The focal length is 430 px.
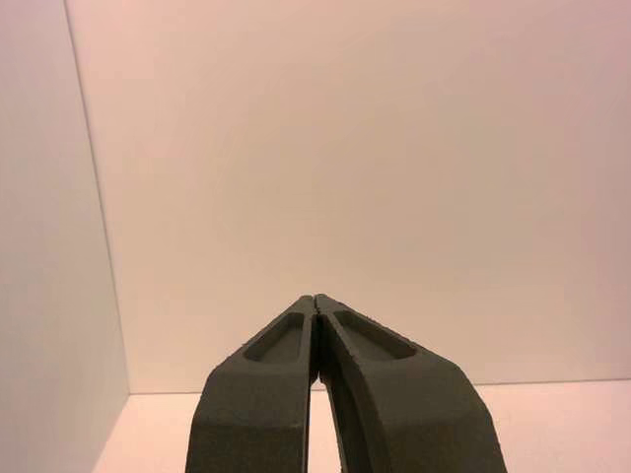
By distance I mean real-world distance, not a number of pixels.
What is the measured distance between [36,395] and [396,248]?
0.467 meters

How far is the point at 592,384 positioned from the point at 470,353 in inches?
8.46

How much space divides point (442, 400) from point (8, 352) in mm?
449

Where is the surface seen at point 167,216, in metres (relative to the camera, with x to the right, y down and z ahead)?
(-0.203, -0.028, 0.572)

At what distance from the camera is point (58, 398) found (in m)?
0.465

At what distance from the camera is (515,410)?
0.654 metres

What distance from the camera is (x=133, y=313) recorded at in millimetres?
619

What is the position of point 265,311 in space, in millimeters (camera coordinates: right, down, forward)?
(-75, 112, 628)

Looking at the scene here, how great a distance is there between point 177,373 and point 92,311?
18.3 centimetres

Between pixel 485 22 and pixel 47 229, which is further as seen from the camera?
pixel 485 22

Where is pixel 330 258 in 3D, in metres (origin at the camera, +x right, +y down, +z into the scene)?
(0.020, 0.031, 0.604)

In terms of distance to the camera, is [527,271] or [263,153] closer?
[263,153]

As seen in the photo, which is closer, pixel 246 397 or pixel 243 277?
pixel 246 397

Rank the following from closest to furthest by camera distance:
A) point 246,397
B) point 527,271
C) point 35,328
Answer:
point 246,397, point 35,328, point 527,271

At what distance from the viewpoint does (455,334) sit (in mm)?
660

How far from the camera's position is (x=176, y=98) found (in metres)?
0.524

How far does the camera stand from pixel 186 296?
2.012ft

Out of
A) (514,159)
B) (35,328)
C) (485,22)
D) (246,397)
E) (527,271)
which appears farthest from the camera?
(527,271)

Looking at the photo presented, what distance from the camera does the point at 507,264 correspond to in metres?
0.623

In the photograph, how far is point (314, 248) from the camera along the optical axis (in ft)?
1.960

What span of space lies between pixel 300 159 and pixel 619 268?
0.485 m

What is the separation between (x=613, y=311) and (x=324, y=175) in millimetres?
483

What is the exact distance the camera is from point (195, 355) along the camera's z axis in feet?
2.127
